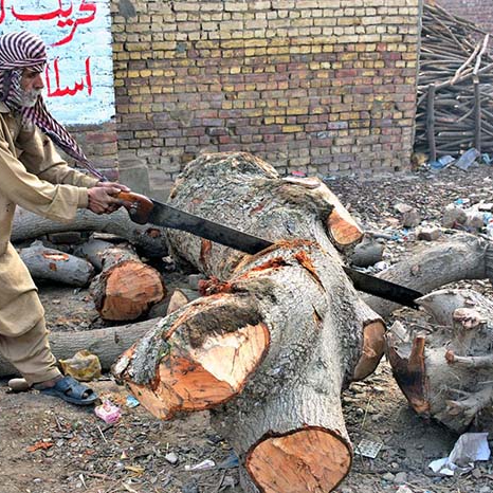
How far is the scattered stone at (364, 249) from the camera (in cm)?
532.0
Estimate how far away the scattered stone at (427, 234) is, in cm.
582.0
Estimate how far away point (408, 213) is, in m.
6.50
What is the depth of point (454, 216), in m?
6.28
